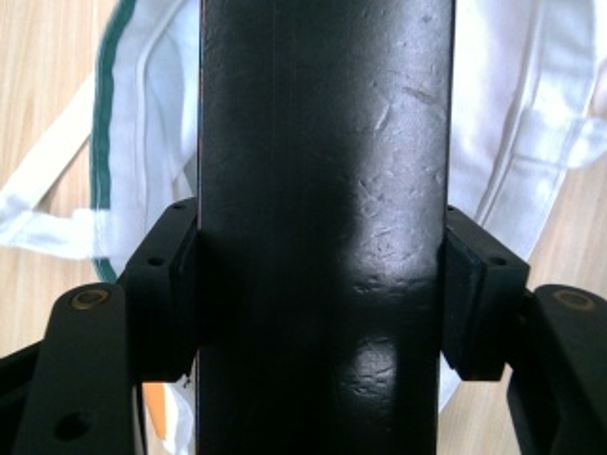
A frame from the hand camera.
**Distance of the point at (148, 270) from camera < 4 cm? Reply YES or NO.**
NO

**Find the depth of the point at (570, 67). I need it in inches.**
7.4

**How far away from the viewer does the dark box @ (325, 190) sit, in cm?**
8.6

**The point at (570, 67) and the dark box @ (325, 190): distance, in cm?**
16.4

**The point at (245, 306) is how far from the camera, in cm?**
8.8

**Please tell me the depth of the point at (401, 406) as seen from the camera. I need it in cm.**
8.9

